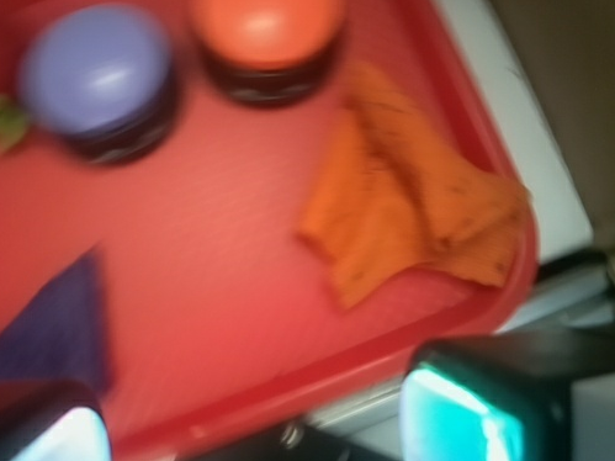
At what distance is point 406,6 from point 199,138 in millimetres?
148

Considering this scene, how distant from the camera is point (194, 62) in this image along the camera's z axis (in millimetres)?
240

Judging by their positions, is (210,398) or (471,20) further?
(471,20)

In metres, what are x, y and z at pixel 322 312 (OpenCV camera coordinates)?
(0.008, 0.044, 0.220)

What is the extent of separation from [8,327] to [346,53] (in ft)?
0.814

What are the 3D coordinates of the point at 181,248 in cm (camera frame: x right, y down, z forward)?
(-6.9, 0.9, 21.9)

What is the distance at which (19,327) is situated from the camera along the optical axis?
19.3 centimetres

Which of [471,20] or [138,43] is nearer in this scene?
[138,43]

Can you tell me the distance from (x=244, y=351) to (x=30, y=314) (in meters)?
0.116

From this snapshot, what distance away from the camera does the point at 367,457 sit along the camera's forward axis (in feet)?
0.632

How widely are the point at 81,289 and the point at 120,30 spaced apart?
0.137 metres

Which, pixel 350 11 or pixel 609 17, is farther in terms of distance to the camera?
pixel 350 11

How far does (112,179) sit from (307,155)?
0.112 meters

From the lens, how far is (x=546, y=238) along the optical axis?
25.5 centimetres

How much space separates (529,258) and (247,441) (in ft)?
0.584

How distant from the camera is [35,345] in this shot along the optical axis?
0.629 ft

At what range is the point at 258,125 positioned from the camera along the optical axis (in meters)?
0.236

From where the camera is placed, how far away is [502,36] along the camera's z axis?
0.904 feet

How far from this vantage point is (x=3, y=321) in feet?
0.659

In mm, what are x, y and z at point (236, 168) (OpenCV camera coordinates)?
(-40, -35, 230)

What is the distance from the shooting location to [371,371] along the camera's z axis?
0.664 feet
